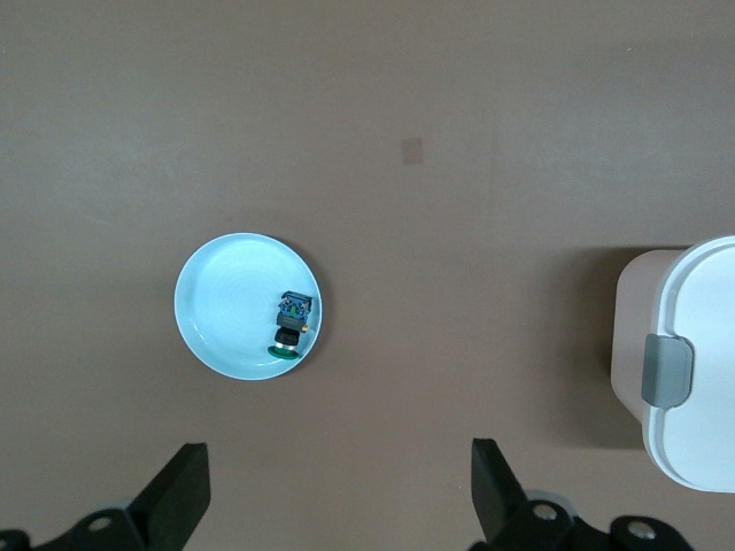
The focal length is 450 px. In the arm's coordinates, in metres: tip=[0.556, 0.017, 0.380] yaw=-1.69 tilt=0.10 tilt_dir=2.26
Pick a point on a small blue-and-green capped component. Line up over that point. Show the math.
Small blue-and-green capped component: at (291, 321)
Spot straight below the gripper: (384, 281)
Offset right in the image ≈ -0.110 m
Offset up in the image ≈ -0.042 m
Image right, in the arm's axes = (cos(yaw), sin(yaw)) = (cos(-1.69), sin(-1.69)) = (-0.119, -0.993)
Image up, in the arm's axes = (-sin(yaw), cos(yaw)) = (0.993, -0.119)
Move = offset right × image right + offset up × image up = -0.110 × (-0.119, -0.993) + (-0.042) × (0.993, -0.119) = (-0.029, 0.114) m
Target = tip + move = (0.556, 0.017) + (-0.029, 0.114) = (0.527, 0.131) m
Length of the move = √((-0.029)² + 0.114²) = 0.118 m
Lined up to begin with (within 0.02 m)? 0.118 ≥ 0.02, so no
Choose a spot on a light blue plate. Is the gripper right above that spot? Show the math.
Light blue plate: at (223, 310)
Spot straight below the gripper: (384, 281)
Offset right in the image ≈ -0.204 m
Offset up in the image ≈ -0.036 m
Image right, in the arm's axes = (cos(yaw), sin(yaw)) = (cos(-1.69), sin(-1.69)) = (-0.119, -0.993)
Image up, in the arm's axes = (-sin(yaw), cos(yaw)) = (0.993, -0.119)
Move = offset right × image right + offset up × image up = -0.204 × (-0.119, -0.993) + (-0.036) × (0.993, -0.119) = (-0.011, 0.207) m
Target = tip + move = (0.556, 0.017) + (-0.011, 0.207) = (0.545, 0.224) m
Length of the move = √((-0.011)² + 0.207²) = 0.207 m
Lined up (within 0.02 m)? 0.207 ≥ 0.02, so no
